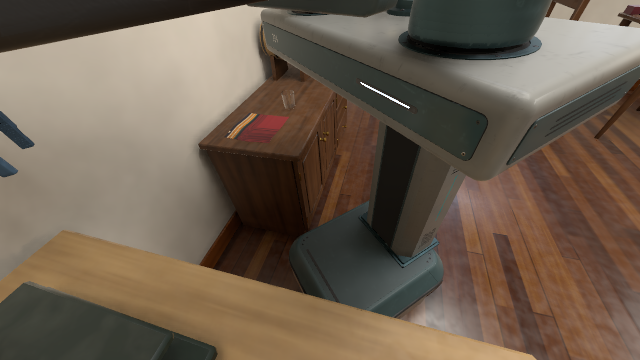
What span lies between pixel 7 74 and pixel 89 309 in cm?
53.2

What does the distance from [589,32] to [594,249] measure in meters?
1.481

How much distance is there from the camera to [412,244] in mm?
835

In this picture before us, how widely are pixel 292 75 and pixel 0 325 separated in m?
1.470

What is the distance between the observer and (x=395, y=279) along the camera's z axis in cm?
86.1

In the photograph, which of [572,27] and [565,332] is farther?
[565,332]

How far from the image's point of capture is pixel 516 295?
40.64 inches

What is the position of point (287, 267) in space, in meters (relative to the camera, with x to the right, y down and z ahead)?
(-0.167, 0.449, 1.192)

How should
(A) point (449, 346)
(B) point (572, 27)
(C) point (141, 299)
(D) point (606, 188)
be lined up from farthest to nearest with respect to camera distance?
(D) point (606, 188)
(C) point (141, 299)
(A) point (449, 346)
(B) point (572, 27)

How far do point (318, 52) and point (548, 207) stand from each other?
1.694 meters

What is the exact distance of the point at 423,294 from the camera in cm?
89.0

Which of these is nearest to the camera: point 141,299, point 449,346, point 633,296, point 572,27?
point 572,27

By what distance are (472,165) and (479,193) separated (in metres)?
1.515

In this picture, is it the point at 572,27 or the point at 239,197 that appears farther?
the point at 239,197

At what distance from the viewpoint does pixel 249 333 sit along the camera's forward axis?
1.255 feet

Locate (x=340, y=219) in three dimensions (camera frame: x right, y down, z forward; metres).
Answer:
(0.094, 0.182, 1.070)

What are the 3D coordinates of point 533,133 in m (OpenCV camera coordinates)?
(0.181, -0.039, 0.197)

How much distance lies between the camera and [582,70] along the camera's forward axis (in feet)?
0.644

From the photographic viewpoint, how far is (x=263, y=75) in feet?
4.753

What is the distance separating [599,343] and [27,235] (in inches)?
73.41

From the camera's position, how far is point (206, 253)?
1.166 metres

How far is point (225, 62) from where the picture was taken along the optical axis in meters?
1.104

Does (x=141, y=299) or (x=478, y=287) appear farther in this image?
(x=478, y=287)
